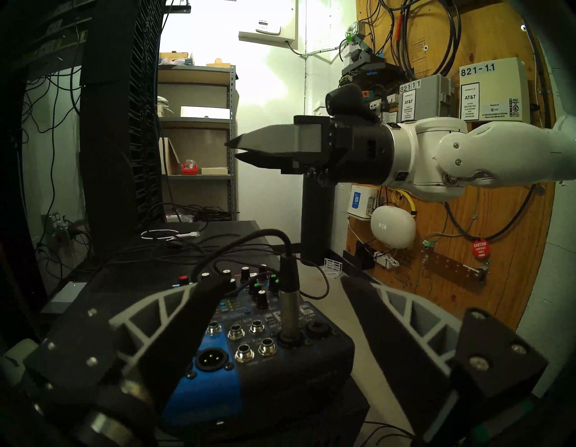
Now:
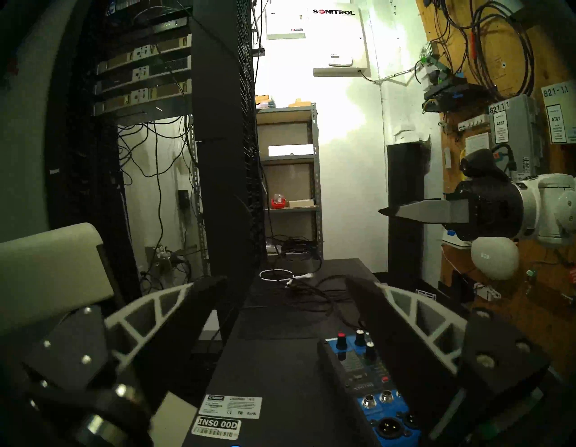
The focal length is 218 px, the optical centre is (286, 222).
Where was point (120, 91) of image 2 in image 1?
[34, 46]
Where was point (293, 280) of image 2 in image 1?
[174, 238]
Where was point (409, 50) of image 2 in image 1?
[339, 29]
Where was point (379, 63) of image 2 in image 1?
[307, 37]
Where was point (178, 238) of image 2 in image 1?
[78, 207]
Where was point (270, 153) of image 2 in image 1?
[183, 114]
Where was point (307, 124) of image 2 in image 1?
[227, 87]
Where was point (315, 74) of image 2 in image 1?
[241, 38]
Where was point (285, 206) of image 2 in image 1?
[197, 172]
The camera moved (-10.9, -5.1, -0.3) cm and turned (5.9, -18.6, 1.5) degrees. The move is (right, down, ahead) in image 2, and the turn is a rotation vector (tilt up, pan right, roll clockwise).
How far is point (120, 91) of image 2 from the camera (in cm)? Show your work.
Match in image 1: (34, 46)
Lens distortion: too large to triangulate
Estimated depth ≈ 69.2 cm
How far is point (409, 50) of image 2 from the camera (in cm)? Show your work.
Match in image 1: (339, 29)
Lens distortion: too large to triangulate
Estimated depth ≈ 154.4 cm
